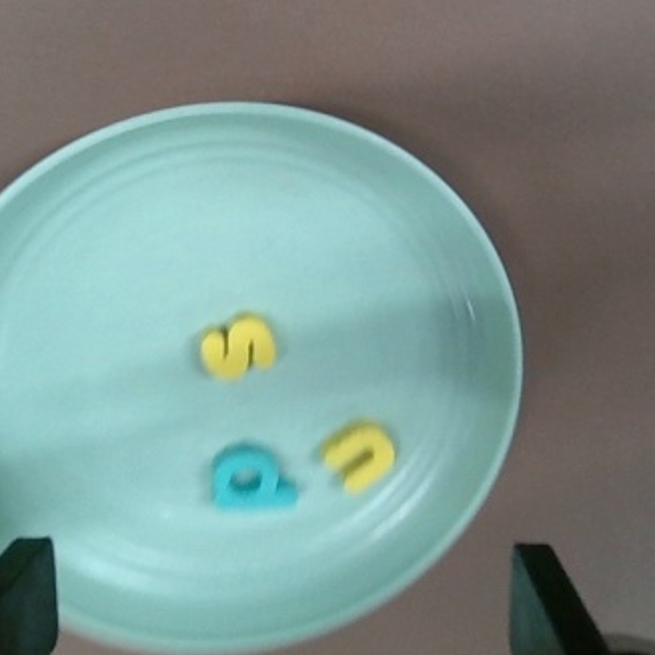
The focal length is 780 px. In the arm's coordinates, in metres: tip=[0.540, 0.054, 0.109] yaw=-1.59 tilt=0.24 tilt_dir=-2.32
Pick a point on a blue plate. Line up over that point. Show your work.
Blue plate: pixel (71, 415)
Going straight down, the gripper lands at: (248, 362)
Gap right in the picture ≈ -0.061 m
Gap up in the picture ≈ -0.016 m
Picture right, in the arm's axes = (cos(yaw), sin(yaw)) = (cos(-1.59), sin(-1.59)) = (-0.019, -1.000)
Picture up, in the arm's axes = (-sin(yaw), cos(yaw)) = (1.000, -0.019)
Move = gap right × picture right + gap up × picture up = -0.061 × (-0.019, -1.000) + (-0.016) × (1.000, -0.019) = (-0.015, 0.061) m
Target = tip + move = (0.540, 0.054) + (-0.015, 0.061) = (0.525, 0.115) m
Length of the move = √((-0.015)² + 0.061²) = 0.063 m
Lined up before moving (within 0.02 m)? 0.063 ≥ 0.02, so no
